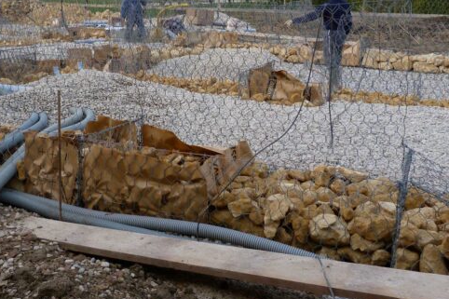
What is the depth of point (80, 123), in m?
4.773
